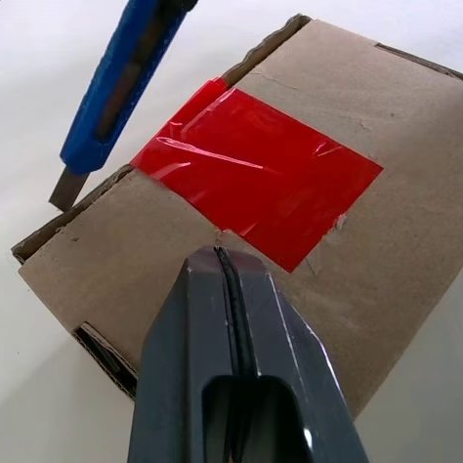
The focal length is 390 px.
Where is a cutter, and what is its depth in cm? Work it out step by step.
Location: (112, 89)
Endpoints: (90, 82), (134, 108)
Size in the image = √((134 − 90)² + (108 − 82)²) = 51 px
Real size ≈ 1.4 cm
Depth = focal length × real size / size in the image = 390 × 1.4 / 51 = 10.7 cm
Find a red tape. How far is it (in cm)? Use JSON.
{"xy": [260, 175], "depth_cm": 11.9}
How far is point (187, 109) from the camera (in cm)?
13.4
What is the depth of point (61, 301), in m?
0.10
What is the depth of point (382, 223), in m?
0.11
